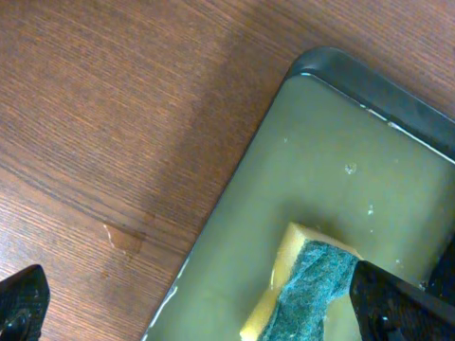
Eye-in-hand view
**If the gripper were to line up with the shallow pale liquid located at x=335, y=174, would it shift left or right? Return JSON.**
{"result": "right"}

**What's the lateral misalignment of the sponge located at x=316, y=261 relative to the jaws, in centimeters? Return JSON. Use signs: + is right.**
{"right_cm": 8}

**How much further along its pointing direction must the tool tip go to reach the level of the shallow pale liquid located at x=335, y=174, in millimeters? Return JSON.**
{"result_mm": 134}

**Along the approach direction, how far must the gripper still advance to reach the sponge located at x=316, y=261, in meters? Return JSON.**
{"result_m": 0.09}

